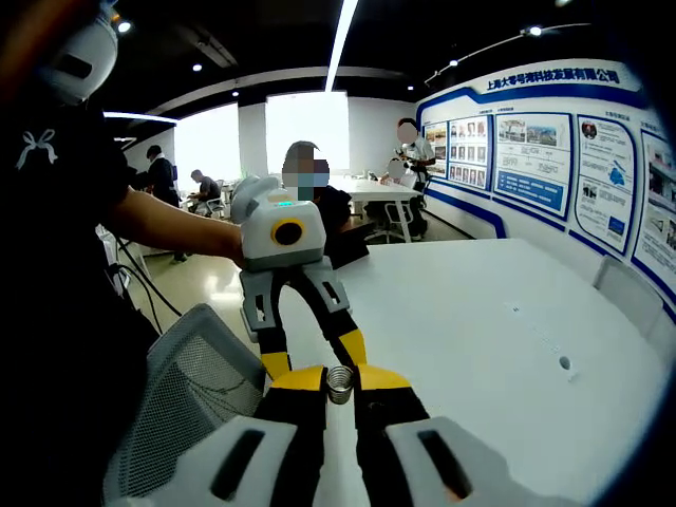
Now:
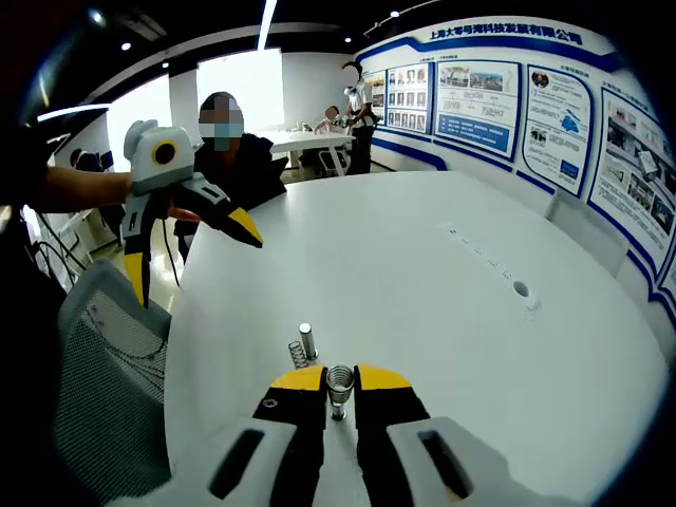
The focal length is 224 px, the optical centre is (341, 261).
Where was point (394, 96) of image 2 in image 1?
[455, 149]
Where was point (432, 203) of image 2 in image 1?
[498, 277]
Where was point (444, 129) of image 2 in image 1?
[502, 186]
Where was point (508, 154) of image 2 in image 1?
[562, 213]
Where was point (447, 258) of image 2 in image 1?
[510, 335]
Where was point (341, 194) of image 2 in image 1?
[419, 263]
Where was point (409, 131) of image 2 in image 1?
[469, 187]
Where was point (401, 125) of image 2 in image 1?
[462, 180]
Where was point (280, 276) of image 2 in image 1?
[374, 343]
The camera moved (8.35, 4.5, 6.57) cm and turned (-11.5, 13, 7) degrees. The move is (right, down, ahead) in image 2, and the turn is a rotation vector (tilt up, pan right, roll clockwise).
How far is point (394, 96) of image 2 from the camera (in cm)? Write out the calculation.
Match in image 1: (455, 149)
Lens distortion: too large to triangulate
Depth by eye: about 268.8 cm
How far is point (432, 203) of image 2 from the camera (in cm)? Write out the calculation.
Match in image 1: (498, 277)
Lens distortion: too large to triangulate
Depth by eye: about 60.7 cm
